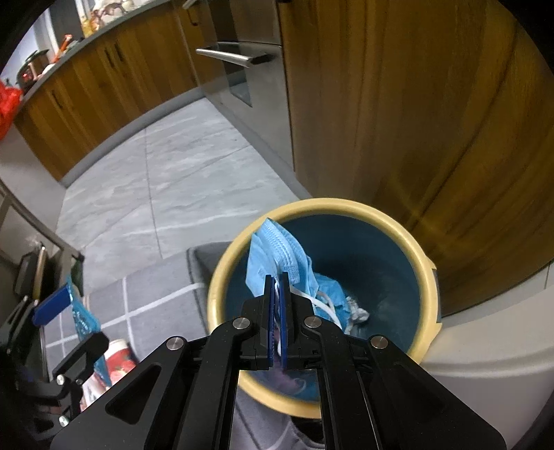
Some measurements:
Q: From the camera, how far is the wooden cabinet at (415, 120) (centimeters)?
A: 15.4 cm
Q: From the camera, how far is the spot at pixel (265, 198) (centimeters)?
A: 63.4 cm
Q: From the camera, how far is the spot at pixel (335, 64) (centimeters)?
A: 19.7 cm
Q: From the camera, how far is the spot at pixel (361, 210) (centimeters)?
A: 25.8 cm
